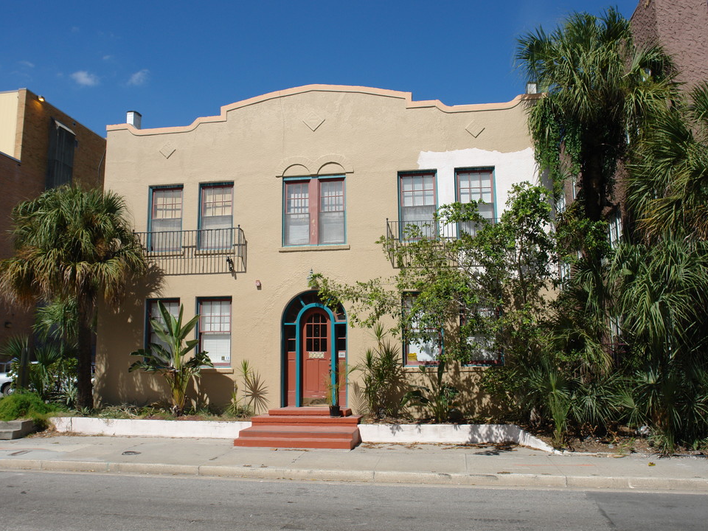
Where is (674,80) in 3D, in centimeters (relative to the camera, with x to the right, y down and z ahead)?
(706, -407, 1349)

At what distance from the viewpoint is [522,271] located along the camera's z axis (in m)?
12.7

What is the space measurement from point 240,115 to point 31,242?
5772mm

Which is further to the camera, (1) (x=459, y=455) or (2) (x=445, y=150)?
(2) (x=445, y=150)

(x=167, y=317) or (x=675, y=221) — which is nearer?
(x=675, y=221)

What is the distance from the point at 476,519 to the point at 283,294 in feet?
27.0

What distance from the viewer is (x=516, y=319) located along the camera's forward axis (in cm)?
1090

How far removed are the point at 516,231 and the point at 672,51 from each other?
6073 millimetres

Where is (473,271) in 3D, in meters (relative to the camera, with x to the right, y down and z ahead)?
(2.55, 0.13, 12.90)

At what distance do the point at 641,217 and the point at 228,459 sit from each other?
8.76m

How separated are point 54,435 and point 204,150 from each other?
750 centimetres

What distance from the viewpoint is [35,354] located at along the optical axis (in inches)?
612

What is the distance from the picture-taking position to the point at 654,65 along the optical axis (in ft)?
42.7

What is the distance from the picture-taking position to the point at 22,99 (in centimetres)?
3121

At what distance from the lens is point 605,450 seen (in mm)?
10731

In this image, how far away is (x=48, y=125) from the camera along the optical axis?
109 ft

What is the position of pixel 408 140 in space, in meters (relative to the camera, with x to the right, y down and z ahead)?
(1.31, -2.99, 14.46)

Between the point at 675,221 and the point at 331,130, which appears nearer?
the point at 675,221

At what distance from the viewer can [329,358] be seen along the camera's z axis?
1413 centimetres

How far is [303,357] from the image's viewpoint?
1420 centimetres

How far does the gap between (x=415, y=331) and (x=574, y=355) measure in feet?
11.8
